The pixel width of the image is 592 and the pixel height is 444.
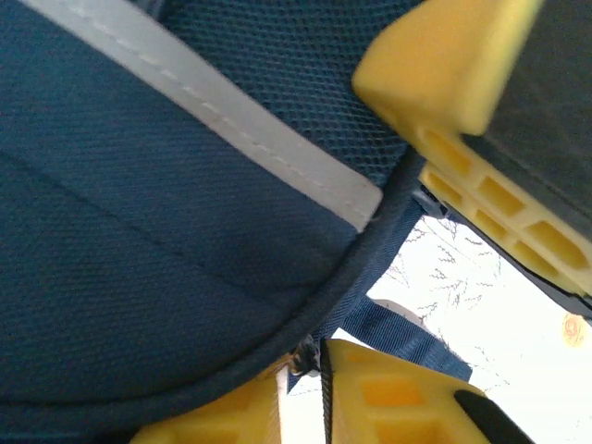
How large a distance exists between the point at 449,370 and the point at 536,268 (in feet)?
0.598

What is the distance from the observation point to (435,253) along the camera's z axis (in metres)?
0.229

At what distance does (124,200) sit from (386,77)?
5.0cm

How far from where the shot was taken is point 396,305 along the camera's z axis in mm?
213

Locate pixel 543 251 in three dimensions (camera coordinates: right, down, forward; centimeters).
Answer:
(4.1, 0.5, 6.0)

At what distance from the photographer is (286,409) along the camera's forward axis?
0.593ft

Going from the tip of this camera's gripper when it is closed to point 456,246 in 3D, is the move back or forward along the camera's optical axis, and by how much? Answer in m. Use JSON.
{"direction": "forward", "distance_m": 0.143}

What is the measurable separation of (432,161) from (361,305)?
0.146 meters

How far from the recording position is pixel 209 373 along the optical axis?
2.59 inches

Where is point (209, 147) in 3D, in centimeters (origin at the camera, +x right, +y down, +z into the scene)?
(-1.5, -1.3, 6.0)

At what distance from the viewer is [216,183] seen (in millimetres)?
60

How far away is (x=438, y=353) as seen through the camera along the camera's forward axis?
0.224 meters

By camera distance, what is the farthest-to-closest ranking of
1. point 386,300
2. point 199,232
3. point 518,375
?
1. point 518,375
2. point 386,300
3. point 199,232

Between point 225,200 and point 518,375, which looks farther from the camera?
point 518,375

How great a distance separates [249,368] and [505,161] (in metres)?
0.054

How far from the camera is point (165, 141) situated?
62 millimetres

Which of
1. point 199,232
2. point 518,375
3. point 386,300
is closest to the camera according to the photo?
point 199,232

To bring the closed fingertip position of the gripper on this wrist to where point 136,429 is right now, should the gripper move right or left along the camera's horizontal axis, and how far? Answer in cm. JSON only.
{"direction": "left", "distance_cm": 2.7}

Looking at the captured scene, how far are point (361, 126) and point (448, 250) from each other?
0.189 metres

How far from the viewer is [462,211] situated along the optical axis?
8.0 cm

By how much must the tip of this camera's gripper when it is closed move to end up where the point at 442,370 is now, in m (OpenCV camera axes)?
(0.088, 0.058, 0.131)

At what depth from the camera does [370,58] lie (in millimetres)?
67

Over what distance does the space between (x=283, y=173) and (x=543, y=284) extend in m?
0.061

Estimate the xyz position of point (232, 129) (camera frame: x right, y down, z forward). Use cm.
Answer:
(-1.1, -1.6, 6.1)

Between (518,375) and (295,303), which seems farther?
(518,375)

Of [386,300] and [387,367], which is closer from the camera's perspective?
[387,367]

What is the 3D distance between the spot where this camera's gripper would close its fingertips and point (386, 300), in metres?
0.127
